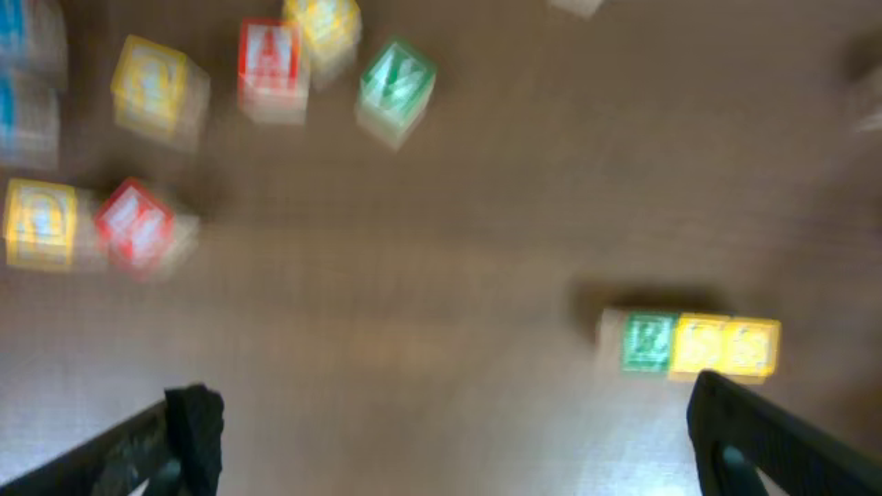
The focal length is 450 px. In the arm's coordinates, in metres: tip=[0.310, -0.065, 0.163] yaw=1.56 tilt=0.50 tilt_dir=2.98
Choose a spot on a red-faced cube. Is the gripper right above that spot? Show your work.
Red-faced cube: pixel (273, 68)
Spot straight below the gripper: (415, 316)
Offset right in the image: about -0.076 m
Offset up in the image: about 0.131 m
Image right, in the arm's axes = (cos(yaw), sin(yaw)) = (cos(1.56), sin(1.56)) = (0.011, 1.000)
Image up, in the arm's axes = (-sin(yaw), cos(yaw)) = (-1.000, 0.011)
Move = offset right * image right + offset up * image up = -0.076 * (0.011, 1.000) + 0.131 * (-1.000, 0.011) = (-0.132, -0.075) m
Target = tip + move = (0.310, -0.065) + (-0.132, -0.075) = (0.178, -0.140) m
Length of the move = sqrt((-0.132)^2 + (-0.075)^2) = 0.152 m
Lined up (within 0.02 m)? 0.152 >= 0.02, so no
